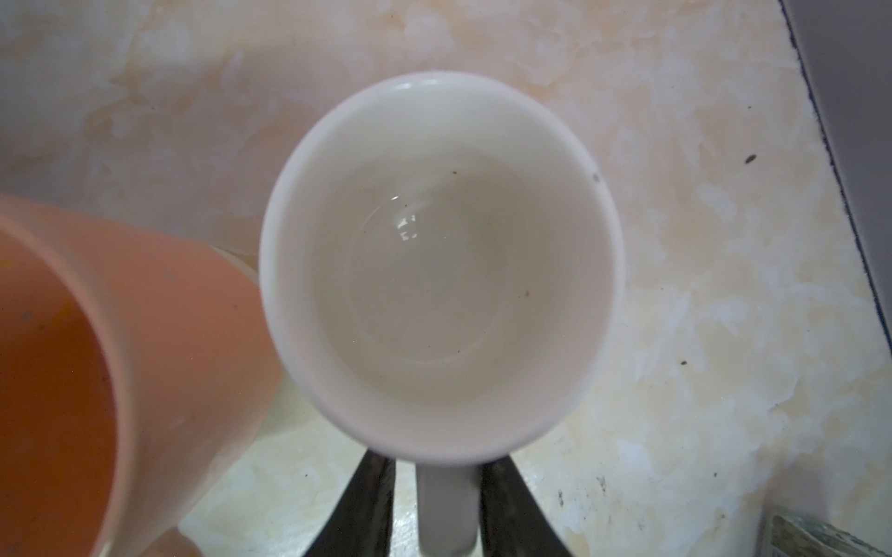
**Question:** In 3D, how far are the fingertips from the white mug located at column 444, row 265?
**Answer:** The distance separating the white mug located at column 444, row 265 from the fingertips is 80 millimeters.

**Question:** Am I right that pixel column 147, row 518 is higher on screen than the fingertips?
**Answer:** No.

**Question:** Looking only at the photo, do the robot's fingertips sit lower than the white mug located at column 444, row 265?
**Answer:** Yes.

